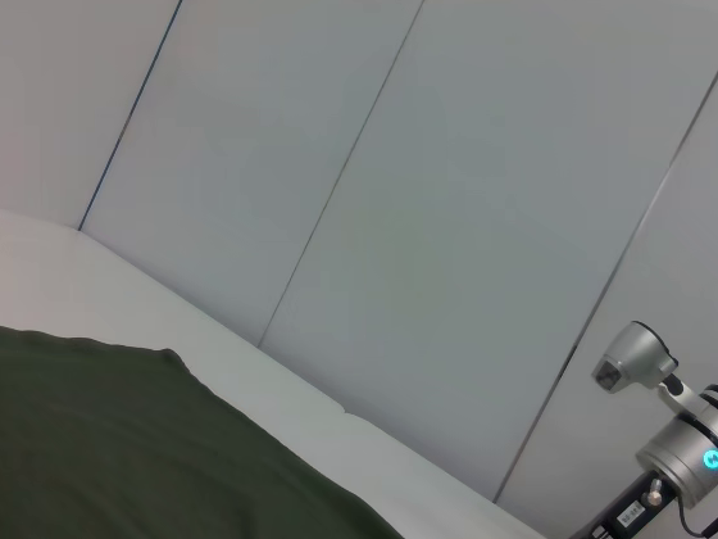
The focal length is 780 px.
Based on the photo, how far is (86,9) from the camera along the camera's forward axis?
1.094 m

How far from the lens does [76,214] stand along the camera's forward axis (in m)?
1.232

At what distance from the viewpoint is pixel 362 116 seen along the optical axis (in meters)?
1.090

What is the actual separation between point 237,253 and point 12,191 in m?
0.333

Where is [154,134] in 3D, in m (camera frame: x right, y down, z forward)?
(-0.320, -0.212, 1.219)

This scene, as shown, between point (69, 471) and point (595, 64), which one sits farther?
point (595, 64)

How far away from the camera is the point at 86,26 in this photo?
110.5 centimetres

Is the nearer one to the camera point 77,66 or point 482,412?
point 482,412

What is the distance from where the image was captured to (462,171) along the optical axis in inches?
40.00

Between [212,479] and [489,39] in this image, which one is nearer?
[212,479]

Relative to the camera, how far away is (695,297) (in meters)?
0.878

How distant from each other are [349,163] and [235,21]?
0.303 m

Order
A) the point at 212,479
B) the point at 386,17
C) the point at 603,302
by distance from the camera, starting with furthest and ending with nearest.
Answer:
the point at 386,17, the point at 603,302, the point at 212,479

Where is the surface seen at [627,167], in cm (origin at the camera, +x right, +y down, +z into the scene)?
(31.3, -11.9, 93.2)

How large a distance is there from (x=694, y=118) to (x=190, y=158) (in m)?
0.697

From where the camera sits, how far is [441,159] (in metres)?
1.031

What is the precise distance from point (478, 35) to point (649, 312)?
416mm

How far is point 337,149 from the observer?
1099 mm

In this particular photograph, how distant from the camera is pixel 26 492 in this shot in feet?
1.466

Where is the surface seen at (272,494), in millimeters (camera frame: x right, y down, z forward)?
(-67, 175, 606)

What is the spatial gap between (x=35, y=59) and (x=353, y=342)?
1.893 ft

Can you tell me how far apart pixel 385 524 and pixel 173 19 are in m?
0.897

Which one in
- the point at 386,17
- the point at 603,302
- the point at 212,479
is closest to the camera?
the point at 212,479
